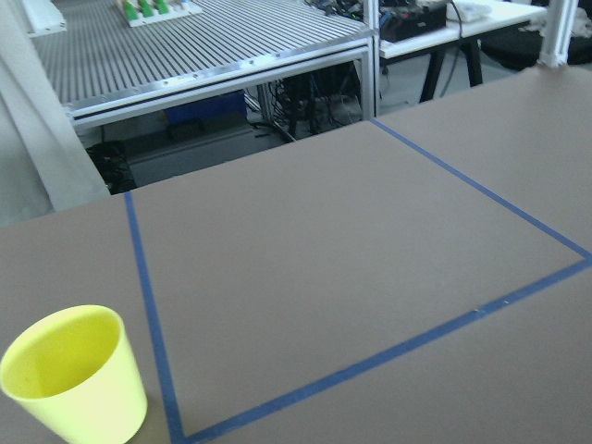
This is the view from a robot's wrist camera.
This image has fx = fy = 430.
what depth is point [413, 22] at
(in cm) Digits only.
112.0
distance camera point [496, 147]
(in cm) Digits only.
57.5
Let me know the depth of point [144, 382]. (in cm) Digits only.
35.4
What's the depth to point [367, 411], in cm? Digits only.
31.2
Depth of point [21, 326] from the viewer, in cm? Digits only.
42.2
